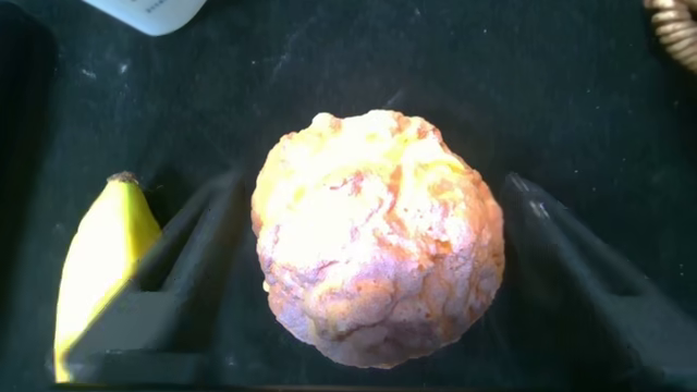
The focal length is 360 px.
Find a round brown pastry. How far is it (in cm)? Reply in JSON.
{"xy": [378, 219], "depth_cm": 8.3}
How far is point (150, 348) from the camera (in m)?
0.067
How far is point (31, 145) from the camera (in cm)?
13.9
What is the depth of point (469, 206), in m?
0.087
